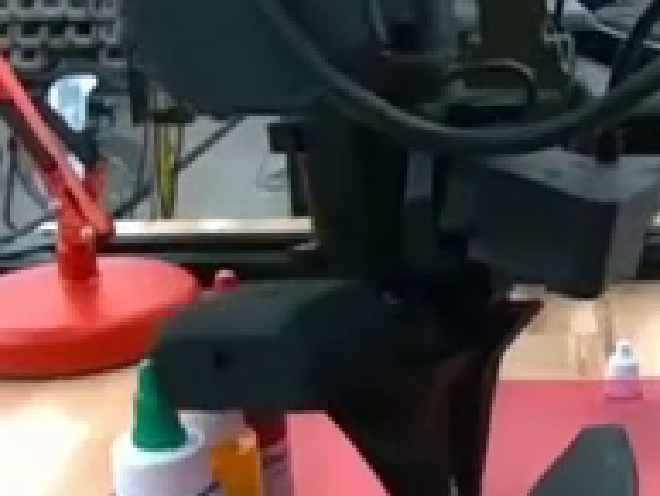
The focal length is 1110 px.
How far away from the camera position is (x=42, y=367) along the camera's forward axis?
0.71 metres

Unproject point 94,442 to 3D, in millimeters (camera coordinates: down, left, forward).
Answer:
(104, 120, 619)

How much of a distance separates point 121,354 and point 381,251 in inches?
17.02

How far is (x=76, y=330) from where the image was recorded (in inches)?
28.09

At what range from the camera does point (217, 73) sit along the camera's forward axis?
28.8 centimetres

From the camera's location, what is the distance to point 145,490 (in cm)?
35.7

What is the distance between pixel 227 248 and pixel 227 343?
57.2 cm

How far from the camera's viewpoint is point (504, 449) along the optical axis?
0.43 metres

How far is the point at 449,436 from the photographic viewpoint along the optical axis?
33.6 centimetres

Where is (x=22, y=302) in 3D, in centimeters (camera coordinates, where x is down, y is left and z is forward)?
(3.6, 18.9, 75.8)

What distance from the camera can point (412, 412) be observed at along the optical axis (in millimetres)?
324

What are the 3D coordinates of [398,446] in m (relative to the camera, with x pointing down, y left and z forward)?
(0.059, -0.021, 0.329)

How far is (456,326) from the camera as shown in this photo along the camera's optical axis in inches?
12.71

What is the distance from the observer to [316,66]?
27.7cm

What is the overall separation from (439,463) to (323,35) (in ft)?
0.44
